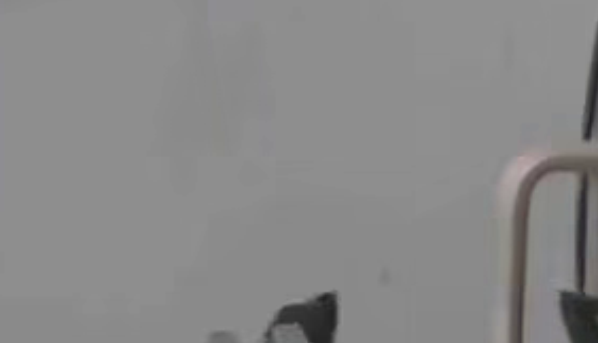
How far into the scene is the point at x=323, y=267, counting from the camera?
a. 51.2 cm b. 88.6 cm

a

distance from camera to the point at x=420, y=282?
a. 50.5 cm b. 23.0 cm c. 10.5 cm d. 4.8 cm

a

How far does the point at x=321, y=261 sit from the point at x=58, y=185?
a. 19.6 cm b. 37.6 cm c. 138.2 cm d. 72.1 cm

a

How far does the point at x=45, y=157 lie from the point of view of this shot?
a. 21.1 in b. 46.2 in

a

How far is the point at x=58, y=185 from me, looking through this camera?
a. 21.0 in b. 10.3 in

a

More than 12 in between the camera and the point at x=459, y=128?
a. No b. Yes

b

